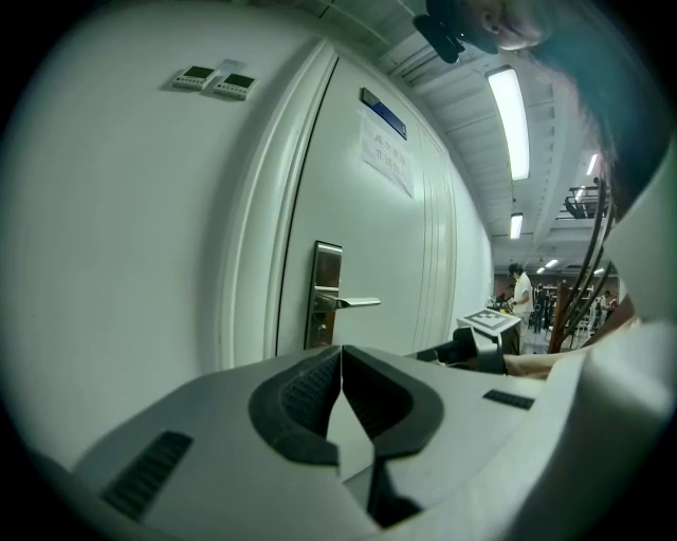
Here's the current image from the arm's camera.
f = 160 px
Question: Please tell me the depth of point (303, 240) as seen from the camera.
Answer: 316 mm

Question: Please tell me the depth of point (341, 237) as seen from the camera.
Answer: 370 mm

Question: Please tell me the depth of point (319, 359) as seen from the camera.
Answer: 83 mm

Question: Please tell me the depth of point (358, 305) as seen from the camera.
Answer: 391 mm

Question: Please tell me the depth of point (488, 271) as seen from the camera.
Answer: 2111 mm

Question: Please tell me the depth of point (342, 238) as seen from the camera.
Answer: 372 mm

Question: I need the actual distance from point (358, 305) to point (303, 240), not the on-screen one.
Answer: 207 mm

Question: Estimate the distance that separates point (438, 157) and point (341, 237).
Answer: 997 mm

